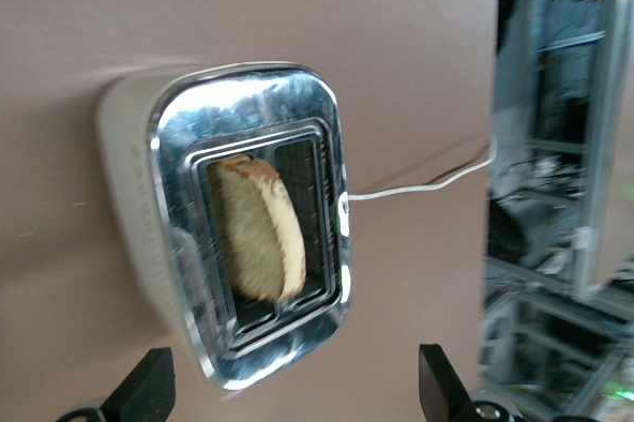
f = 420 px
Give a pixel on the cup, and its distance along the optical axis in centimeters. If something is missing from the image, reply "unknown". unknown
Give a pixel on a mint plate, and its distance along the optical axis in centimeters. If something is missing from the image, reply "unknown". unknown
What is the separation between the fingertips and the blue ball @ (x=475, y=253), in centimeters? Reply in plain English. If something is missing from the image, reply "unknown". unknown
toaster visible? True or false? true
